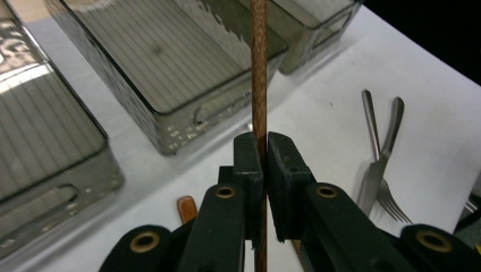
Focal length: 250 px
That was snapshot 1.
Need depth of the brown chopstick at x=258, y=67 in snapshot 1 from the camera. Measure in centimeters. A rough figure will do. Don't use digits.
Nine centimetres.
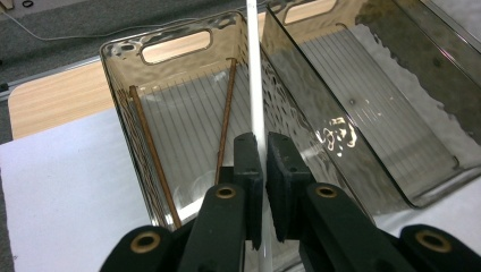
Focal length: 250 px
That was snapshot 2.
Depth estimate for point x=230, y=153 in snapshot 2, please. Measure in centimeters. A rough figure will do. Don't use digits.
Twenty-eight centimetres.
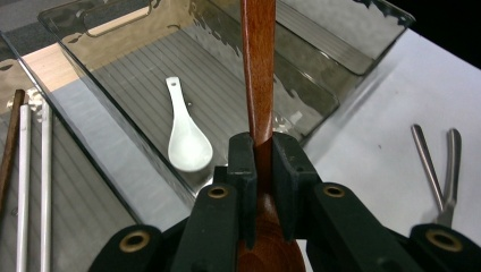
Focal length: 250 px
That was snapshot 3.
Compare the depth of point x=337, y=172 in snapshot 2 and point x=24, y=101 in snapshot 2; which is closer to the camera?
Point x=337, y=172 in snapshot 2.
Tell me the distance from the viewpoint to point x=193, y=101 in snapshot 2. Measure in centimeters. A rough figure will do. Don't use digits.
Thirty-one centimetres.
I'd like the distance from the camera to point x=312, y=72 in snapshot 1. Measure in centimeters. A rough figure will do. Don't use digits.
Thirty-five centimetres.
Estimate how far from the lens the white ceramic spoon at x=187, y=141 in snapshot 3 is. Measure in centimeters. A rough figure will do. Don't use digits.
Twenty-five centimetres.
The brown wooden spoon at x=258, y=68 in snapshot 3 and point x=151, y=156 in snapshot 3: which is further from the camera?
Point x=151, y=156 in snapshot 3.
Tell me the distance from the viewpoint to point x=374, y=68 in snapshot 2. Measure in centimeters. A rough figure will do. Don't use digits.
Thirty-five centimetres.
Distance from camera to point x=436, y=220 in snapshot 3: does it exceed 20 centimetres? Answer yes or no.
Yes.
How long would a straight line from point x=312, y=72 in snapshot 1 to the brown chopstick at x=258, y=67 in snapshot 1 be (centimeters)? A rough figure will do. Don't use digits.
Twenty-eight centimetres.
